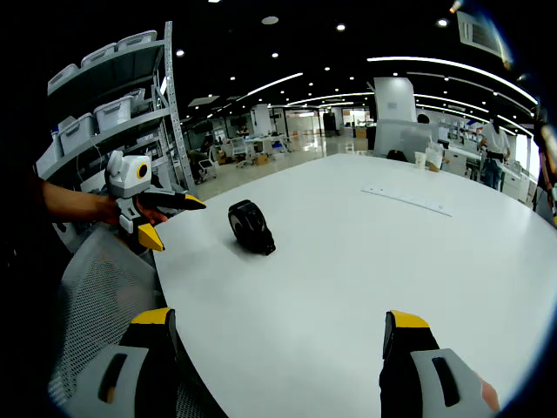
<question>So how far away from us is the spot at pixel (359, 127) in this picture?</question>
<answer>Roughly 4.61 meters.</answer>
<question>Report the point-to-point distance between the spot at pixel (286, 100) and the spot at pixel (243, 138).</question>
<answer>Roughly 1.91 meters.</answer>
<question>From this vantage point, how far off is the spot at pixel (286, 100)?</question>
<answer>Roughly 4.85 meters.</answer>
